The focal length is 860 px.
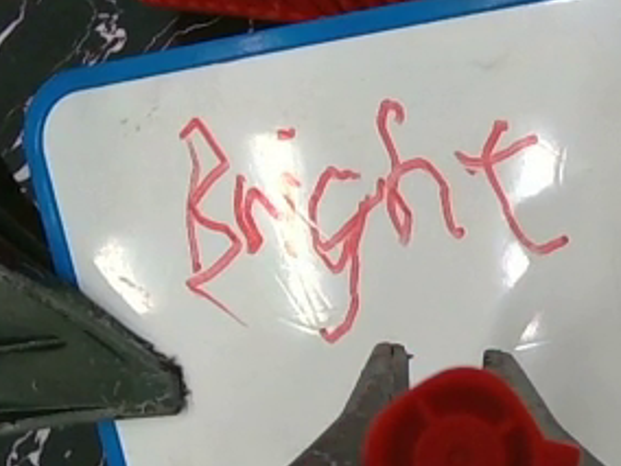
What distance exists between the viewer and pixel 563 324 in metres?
0.205

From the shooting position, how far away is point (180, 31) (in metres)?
0.502

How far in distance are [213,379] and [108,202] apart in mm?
57

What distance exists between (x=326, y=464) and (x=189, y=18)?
0.437 m

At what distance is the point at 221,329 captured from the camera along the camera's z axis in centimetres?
24.5

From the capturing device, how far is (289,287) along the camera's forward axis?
23.5 cm

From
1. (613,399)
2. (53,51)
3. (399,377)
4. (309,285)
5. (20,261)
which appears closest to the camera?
(399,377)

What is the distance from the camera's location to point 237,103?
231mm

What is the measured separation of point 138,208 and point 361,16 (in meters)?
0.083

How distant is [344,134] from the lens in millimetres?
221

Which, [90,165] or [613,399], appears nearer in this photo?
[613,399]

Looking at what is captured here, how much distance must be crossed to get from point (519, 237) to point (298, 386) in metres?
0.076

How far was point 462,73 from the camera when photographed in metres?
0.205

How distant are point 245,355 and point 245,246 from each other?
31 millimetres

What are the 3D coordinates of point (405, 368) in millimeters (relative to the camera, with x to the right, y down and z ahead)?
(15, 21, 133)

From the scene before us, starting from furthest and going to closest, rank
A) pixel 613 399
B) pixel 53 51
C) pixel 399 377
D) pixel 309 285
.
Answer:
1. pixel 53 51
2. pixel 309 285
3. pixel 613 399
4. pixel 399 377

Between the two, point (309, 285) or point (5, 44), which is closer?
point (309, 285)

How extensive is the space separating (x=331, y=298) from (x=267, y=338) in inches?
0.88

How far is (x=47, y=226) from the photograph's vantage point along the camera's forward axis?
0.842 ft

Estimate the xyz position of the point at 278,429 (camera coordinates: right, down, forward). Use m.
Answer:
(-0.008, 0.055, 0.244)

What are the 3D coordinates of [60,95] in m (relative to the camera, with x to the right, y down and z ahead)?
(-0.066, -0.037, 0.248)

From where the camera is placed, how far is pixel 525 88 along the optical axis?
0.652 feet
